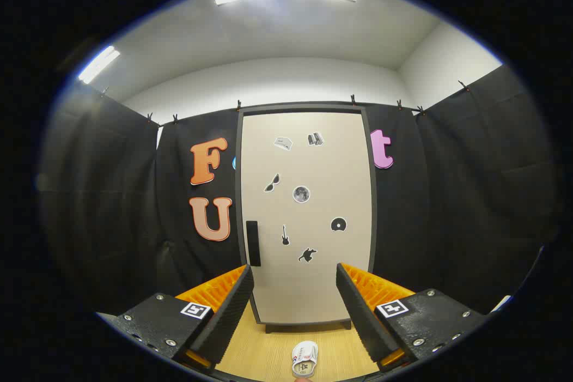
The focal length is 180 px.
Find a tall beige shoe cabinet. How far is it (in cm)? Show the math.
Location: (305, 218)
Opposite edges: (241, 216), (375, 214)
Apparent span = sqrt((375 - 241)^2 + (216 - 214)^2) = 134 px
True span ≈ 33.9 cm
Distance = focal length * true span / apparent span = 180 * 33.9 / 134 = 45.5 cm
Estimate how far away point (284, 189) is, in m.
0.429
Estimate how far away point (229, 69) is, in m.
1.099
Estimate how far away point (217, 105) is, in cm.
106.0
